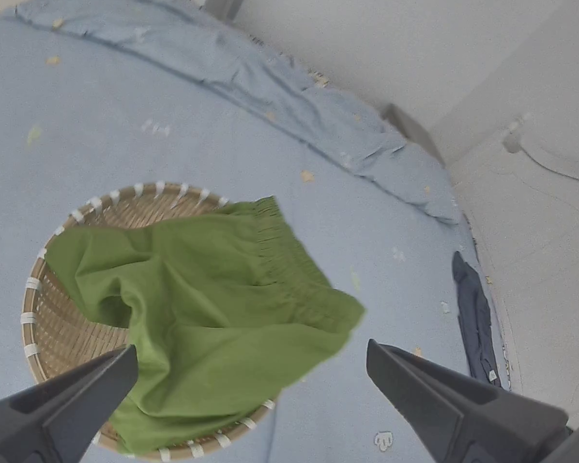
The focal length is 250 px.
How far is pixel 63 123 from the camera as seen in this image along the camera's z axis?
278mm

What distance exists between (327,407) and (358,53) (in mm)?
1661

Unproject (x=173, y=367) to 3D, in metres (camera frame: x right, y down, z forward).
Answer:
(-0.087, 0.107, 0.166)

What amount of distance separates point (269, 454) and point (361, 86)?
5.802ft

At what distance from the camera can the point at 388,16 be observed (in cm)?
109.9

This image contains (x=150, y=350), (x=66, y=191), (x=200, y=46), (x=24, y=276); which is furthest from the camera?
(x=200, y=46)

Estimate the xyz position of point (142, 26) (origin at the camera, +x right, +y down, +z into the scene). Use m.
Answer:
(-0.331, -0.491, 0.422)

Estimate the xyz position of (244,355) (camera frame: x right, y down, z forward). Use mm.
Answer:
(-33, 97, 182)

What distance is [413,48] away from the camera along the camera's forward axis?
1.233 meters

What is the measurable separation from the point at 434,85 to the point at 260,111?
149.2 centimetres

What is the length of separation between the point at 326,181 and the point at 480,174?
114.7 centimetres

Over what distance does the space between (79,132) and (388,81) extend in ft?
5.518

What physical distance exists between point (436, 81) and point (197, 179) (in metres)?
1.745

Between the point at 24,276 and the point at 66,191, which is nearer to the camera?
the point at 24,276

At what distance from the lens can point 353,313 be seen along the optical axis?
234 mm

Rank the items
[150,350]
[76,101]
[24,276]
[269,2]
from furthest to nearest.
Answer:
1. [269,2]
2. [76,101]
3. [24,276]
4. [150,350]

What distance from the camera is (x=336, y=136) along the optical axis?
654 mm

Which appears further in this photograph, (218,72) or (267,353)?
(218,72)

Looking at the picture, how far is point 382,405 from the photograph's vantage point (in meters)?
0.377

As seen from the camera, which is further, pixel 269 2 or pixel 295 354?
pixel 269 2

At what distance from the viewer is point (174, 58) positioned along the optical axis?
18.25 inches

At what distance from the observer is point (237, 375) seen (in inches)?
6.98

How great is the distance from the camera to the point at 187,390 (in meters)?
0.159
